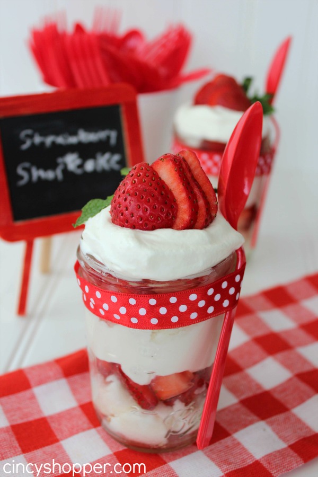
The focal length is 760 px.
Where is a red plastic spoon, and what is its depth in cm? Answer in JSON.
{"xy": [231, 210], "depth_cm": 38.5}
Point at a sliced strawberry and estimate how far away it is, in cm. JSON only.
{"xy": [178, 190], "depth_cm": 35.2}
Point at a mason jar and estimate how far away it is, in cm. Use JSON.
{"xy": [153, 350], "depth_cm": 36.1}
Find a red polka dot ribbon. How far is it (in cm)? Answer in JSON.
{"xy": [163, 302], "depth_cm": 34.8}
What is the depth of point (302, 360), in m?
0.470
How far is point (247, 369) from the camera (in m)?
0.460
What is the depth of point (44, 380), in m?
0.445
